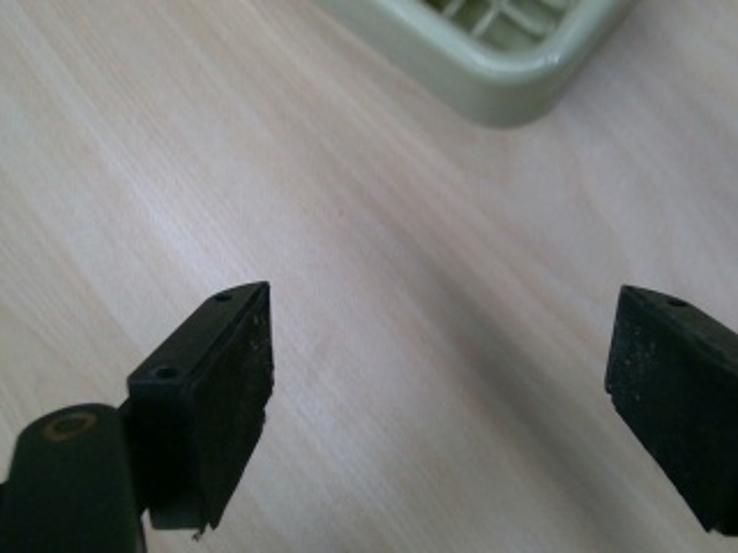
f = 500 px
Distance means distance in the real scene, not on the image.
| Distance (point x=10, y=107, point x=665, y=183) | 218 millimeters. |
| Distance (point x=65, y=388, point x=287, y=406) | 80 millimeters. |
| Distance (point x=494, y=408, point x=679, y=123) | 100 millimeters. |
| camera range to point x=65, y=388 | 177 millimeters. |
| shallower of point x=494, y=408 and point x=10, y=107 | Point x=494, y=408. |
